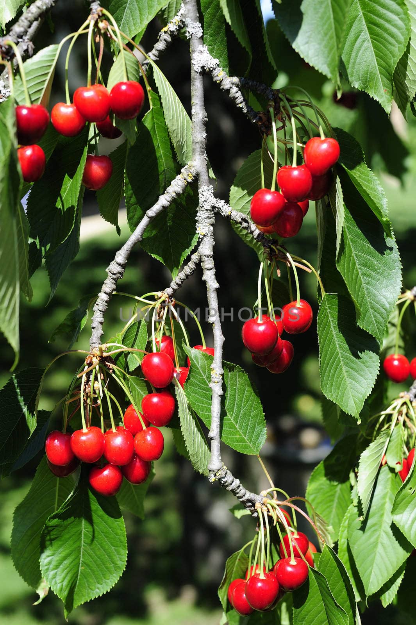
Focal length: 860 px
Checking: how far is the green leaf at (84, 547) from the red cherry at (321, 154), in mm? 282
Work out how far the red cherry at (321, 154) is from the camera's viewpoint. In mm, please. 510
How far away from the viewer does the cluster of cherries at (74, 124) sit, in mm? 490
